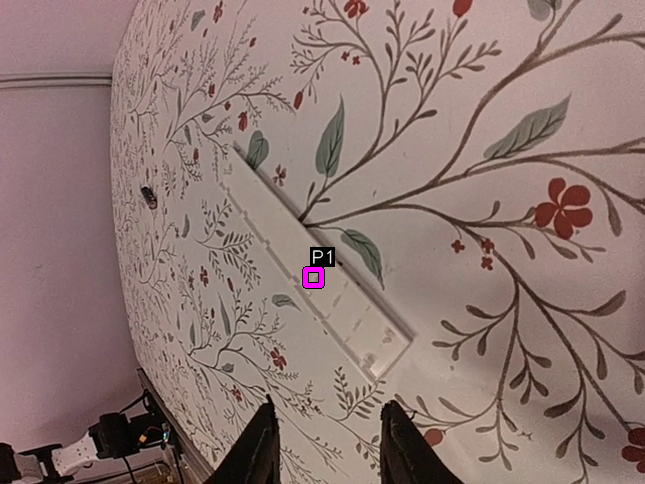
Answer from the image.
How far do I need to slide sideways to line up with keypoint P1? 0.6 cm left
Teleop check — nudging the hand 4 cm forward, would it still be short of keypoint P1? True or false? True
